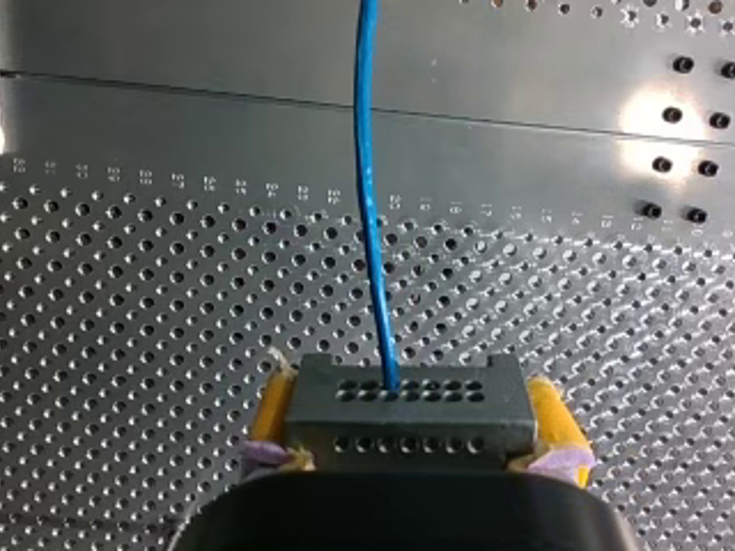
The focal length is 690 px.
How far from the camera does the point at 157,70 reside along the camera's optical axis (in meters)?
0.43

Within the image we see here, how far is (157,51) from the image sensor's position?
430 mm

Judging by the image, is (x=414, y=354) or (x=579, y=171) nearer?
(x=579, y=171)

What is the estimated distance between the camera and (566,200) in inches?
17.49

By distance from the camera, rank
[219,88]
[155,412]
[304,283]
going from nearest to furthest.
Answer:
[219,88] < [304,283] < [155,412]

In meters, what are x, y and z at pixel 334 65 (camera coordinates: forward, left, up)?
(0.427, 0.020, 0.128)

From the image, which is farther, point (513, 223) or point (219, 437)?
point (219, 437)

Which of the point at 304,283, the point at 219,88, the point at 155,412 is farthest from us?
the point at 155,412

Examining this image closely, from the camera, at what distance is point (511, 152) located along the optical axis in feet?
1.43

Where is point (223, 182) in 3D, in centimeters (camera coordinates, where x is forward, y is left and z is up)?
(45.1, 9.2, 6.0)

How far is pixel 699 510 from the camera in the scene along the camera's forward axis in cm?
50.6

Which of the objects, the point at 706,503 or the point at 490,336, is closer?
the point at 490,336

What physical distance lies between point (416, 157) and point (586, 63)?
0.12 metres

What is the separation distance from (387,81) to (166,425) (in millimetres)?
286

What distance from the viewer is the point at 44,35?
16.94 inches

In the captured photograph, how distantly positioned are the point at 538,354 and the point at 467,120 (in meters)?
0.17

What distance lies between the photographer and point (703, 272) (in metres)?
0.45

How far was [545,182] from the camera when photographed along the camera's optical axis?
0.44m

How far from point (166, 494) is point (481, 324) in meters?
0.27

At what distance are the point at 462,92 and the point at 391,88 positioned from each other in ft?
0.14

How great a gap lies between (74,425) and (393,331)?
0.24 meters

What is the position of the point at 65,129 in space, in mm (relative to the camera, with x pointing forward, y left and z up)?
(446, 188, 91)

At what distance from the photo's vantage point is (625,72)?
420 mm
